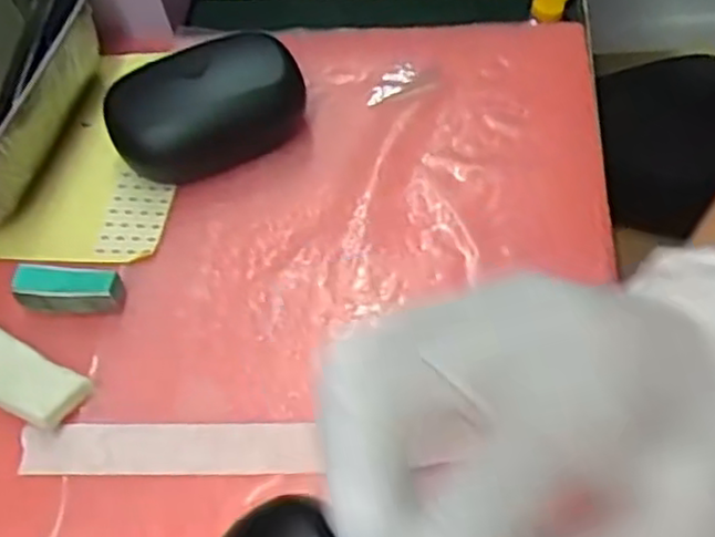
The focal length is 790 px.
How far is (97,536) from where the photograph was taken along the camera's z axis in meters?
0.273

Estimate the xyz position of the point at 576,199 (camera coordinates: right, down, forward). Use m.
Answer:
(0.094, -0.029, 0.337)

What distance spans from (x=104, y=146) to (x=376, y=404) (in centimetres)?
24.8

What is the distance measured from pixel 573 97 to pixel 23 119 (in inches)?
9.43

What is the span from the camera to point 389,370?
6.53 inches

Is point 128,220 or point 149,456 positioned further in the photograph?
point 128,220

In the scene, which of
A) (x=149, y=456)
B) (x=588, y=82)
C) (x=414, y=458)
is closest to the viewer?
(x=414, y=458)

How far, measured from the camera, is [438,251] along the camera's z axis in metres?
0.325

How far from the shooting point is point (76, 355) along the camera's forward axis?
0.311m

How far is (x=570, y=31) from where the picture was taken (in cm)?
39.2

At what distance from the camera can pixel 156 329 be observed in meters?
0.317

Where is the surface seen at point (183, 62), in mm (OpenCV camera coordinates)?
(-75, -88, 345)

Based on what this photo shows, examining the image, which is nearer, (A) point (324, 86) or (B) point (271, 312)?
(B) point (271, 312)

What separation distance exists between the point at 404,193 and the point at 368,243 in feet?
0.102

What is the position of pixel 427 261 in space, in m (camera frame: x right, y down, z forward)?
(0.029, -0.003, 0.322)

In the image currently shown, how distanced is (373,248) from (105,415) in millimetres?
122

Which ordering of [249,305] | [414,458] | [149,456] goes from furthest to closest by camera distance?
[249,305] > [149,456] > [414,458]

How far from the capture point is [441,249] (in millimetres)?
326

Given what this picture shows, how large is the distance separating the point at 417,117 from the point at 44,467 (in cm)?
21.3

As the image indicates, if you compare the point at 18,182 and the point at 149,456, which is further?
the point at 18,182

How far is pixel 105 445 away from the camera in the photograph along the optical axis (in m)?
0.290

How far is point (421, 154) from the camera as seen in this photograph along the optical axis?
1.164 ft

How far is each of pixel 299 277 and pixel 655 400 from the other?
191 mm
